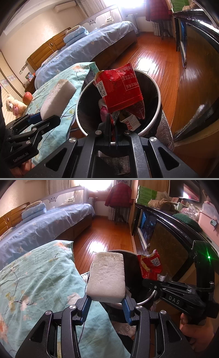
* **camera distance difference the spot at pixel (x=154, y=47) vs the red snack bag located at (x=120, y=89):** 42.7in.
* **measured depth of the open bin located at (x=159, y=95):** 5.6in.
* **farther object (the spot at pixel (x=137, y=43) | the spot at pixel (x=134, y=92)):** The spot at pixel (x=137, y=43).
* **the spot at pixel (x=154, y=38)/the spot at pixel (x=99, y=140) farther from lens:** The spot at pixel (x=154, y=38).
